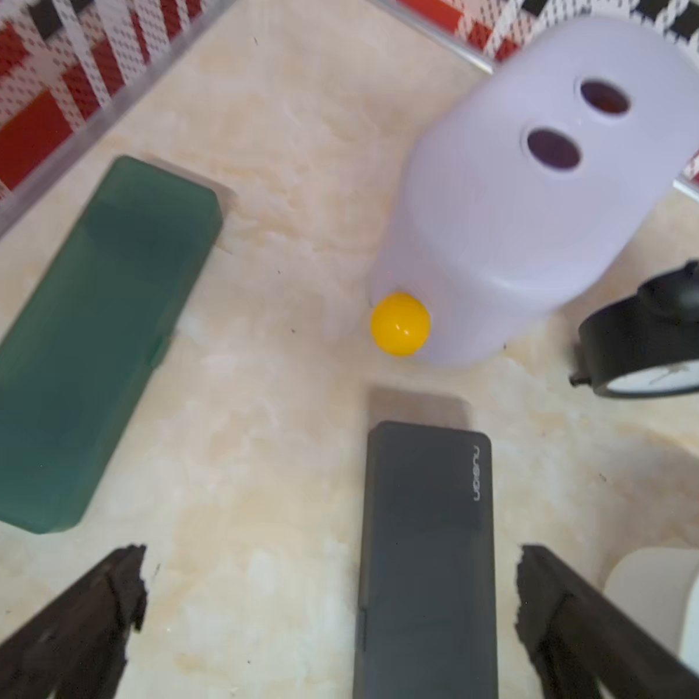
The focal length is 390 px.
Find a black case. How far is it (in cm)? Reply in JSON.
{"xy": [427, 551], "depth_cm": 20.5}
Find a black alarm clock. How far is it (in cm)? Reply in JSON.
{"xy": [688, 338], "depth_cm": 20.2}
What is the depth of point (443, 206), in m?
0.169
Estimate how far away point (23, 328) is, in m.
0.205
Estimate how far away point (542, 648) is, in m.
0.085
